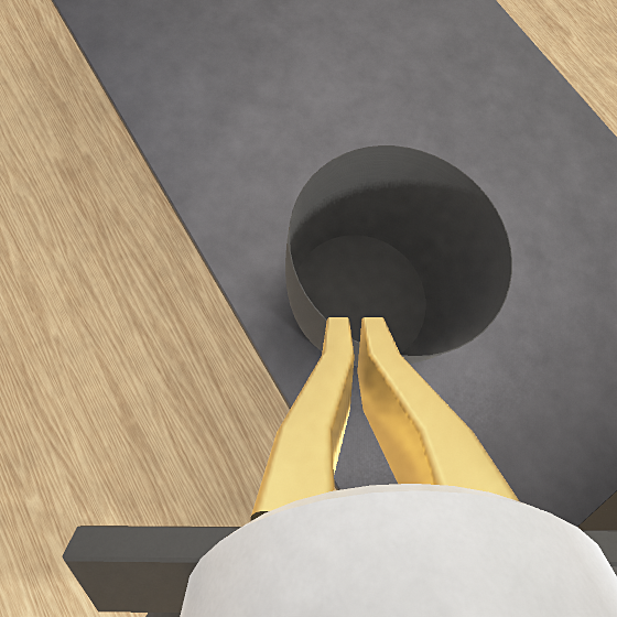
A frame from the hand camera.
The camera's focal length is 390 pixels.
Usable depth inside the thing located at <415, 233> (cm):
16.5
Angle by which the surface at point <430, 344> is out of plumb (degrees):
8
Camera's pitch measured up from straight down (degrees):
18
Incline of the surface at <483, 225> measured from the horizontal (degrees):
89
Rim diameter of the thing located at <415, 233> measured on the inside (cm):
21.8
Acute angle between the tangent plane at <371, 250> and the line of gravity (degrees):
90
